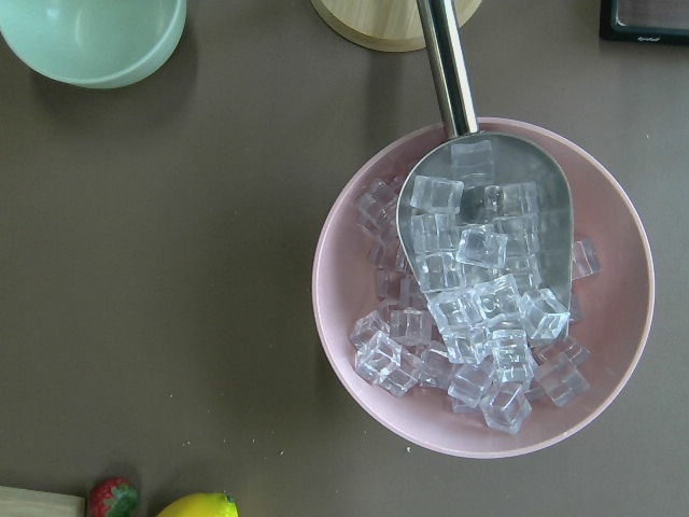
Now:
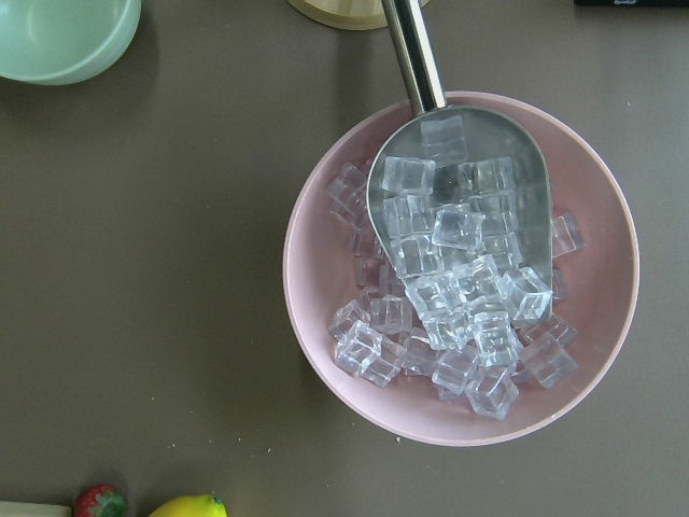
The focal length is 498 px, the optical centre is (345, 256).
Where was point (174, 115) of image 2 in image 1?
[209, 123]
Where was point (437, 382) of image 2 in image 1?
[453, 395]
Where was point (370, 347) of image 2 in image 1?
[390, 357]
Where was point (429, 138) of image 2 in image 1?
[458, 160]
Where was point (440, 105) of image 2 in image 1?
[473, 130]
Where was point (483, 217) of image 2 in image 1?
[507, 238]
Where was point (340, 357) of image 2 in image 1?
[360, 365]
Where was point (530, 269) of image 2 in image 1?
[548, 291]
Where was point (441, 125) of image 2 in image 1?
[471, 148]
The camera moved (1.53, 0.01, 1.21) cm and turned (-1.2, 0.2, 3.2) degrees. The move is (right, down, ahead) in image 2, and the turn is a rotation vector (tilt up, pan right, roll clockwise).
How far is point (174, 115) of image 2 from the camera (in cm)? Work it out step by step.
Match in image 1: (209, 123)
Lens distortion: small
With the camera's turn undone = (209, 123) rotated by (1.2, -0.2, -3.2) degrees = (199, 120)
Shift in x = 199 − 174 = 25 px
Pixels from centre = 199 − 345 = -146 px
Depth = (focal length × move right − pixels from centre × move ahead) / shift = (498 × 1.53 − (-146) × 1.21) / 25 = (761.94 − (-176.66)) / 25 = 938.6 / 25 = 37.5 cm
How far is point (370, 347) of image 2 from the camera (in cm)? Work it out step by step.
Match in image 1: (390, 357)
Lens distortion: small
With the camera's turn undone = (390, 357) rotated by (1.2, -0.2, -3.2) degrees = (393, 344)
Shift in x = 393 − 370 = 23 px
Pixels from centre = 393 − 345 = 48 px
Depth = (focal length × move right − pixels from centre × move ahead) / shift = (498 × 1.53 − 48 × 1.21) / 23 = (761.94 − 58.08) / 23 = 703.86 / 23 = 30.6 cm
